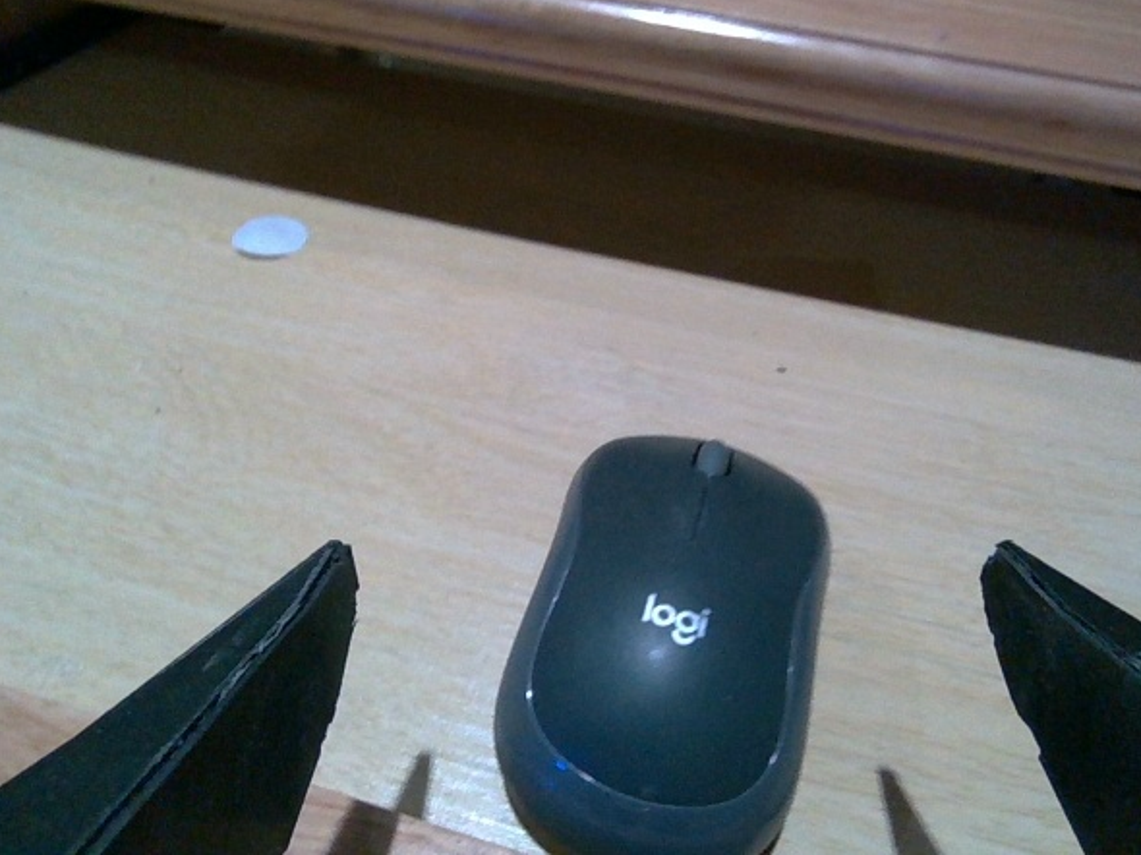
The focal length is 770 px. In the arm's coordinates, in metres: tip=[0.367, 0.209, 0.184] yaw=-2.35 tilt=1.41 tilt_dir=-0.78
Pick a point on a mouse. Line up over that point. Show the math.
Mouse: pixel (668, 645)
Spot straight below the gripper: (632, 723)
Offset right in the image ≈ 0.005 m
Offset up in the image ≈ 0.012 m
Image right, in the arm's axes = (cos(yaw), sin(yaw)) = (cos(-2.35), sin(-2.35)) = (-0.703, -0.711)
Image up, in the arm's axes = (-sin(yaw), cos(yaw)) = (0.711, -0.703)
Move = offset right × image right + offset up × image up = 0.005 × (-0.703, -0.711) + 0.012 × (0.711, -0.703) = (0.005, -0.012) m
Goal = tip + move = (0.367, 0.209) + (0.005, -0.012) = (0.372, 0.197) m
Length of the move = √(0.005² + (-0.012)²) = 0.013 m
Already lined up (within 0.02 m)? 0.013 < 0.02, so yes
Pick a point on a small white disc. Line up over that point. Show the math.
Small white disc: pixel (273, 238)
Spot straight below the gripper: (632, 723)
Offset right in the image ≈ -0.119 m
Offset up in the image ≈ 0.175 m
Image right, in the arm's axes = (cos(yaw), sin(yaw)) = (cos(-2.35), sin(-2.35)) = (-0.703, -0.711)
Image up, in the arm's axes = (-sin(yaw), cos(yaw)) = (0.711, -0.703)
Move = offset right × image right + offset up × image up = -0.119 × (-0.703, -0.711) + 0.175 × (0.711, -0.703) = (0.208, -0.038) m
Goal = tip + move = (0.367, 0.209) + (0.208, -0.038) = (0.575, 0.171) m
Length of the move = √(0.208² + (-0.038)²) = 0.211 m
Already lined up (within 0.02 m)? 0.211 ≥ 0.02, so no
